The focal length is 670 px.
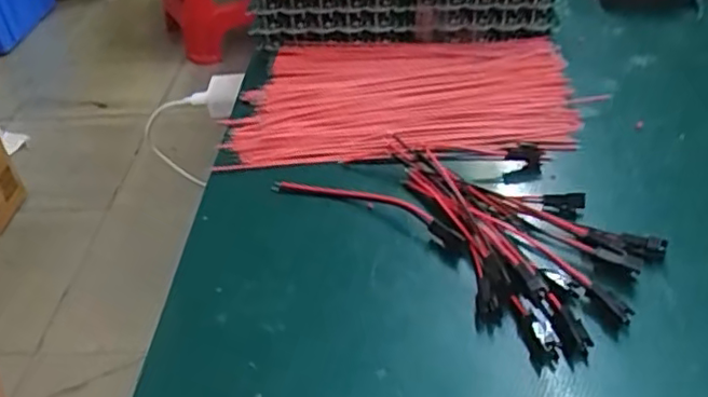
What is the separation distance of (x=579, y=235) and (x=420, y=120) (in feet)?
0.372

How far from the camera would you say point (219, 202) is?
0.324 m

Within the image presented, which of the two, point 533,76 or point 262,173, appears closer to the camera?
point 262,173

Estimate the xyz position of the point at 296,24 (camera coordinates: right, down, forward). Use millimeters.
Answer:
(-38, -114, 436)

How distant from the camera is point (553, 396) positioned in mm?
234

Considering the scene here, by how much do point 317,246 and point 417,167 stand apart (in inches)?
2.67

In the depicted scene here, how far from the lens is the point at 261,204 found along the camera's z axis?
0.325 metres

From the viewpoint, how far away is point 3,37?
1949mm

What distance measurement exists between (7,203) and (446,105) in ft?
4.084

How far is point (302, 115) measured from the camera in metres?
0.369

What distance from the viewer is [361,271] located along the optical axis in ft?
0.932

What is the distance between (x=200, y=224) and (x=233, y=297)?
52 millimetres

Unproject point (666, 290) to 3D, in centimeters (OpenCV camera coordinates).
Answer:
(12.7, 3.7, 27.0)

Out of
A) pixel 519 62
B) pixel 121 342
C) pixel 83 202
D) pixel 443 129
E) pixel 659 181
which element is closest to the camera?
pixel 659 181

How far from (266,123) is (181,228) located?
1.079 m

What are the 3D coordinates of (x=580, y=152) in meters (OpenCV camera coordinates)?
(0.118, -0.024, 0.347)

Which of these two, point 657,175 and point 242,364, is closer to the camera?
point 242,364

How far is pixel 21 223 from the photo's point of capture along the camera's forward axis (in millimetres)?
1435

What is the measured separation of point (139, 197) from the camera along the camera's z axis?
1479 millimetres

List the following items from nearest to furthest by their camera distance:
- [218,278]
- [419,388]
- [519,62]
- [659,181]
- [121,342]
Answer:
[419,388]
[218,278]
[659,181]
[519,62]
[121,342]

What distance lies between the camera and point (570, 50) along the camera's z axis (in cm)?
43.3

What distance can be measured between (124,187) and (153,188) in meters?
0.096

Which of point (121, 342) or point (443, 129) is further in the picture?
point (121, 342)
